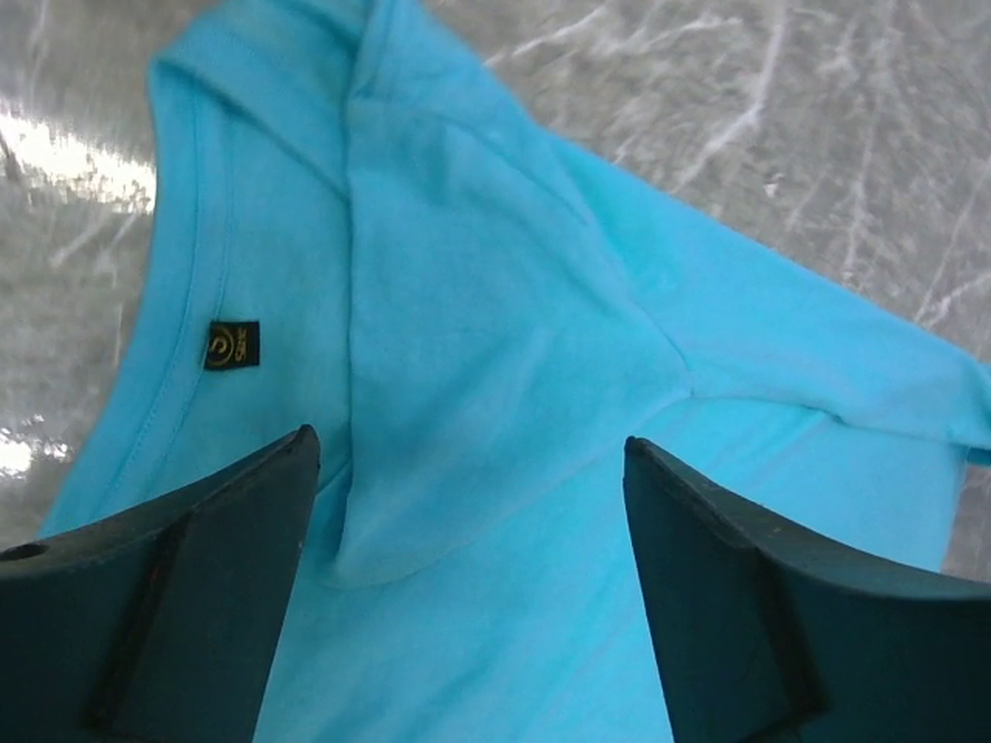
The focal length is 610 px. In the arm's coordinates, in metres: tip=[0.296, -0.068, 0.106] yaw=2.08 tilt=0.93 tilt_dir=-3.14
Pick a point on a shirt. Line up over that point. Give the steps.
Shirt: at (511, 342)
Spot straight below the gripper: (351, 401)
Error right in the image ~ 0.065 m
Error up in the image ~ 0.021 m
Image right, in the arm's axes = (cos(yaw), sin(yaw)) = (cos(2.08), sin(2.08)) = (-0.487, 0.873)
Image up, in the arm's axes = (-sin(yaw), cos(yaw)) = (-0.873, -0.487)
Move = error right * image right + error up * image up = 0.065 * (-0.487, 0.873) + 0.021 * (-0.873, -0.487) = (-0.050, 0.047) m
New position = tip + move = (0.296, -0.068) + (-0.050, 0.047) = (0.246, -0.021) m
Length of the move = sqrt((-0.050)**2 + 0.047**2) = 0.069 m
Lined up before the move (within 0.02 m)? 0.069 >= 0.02, so no
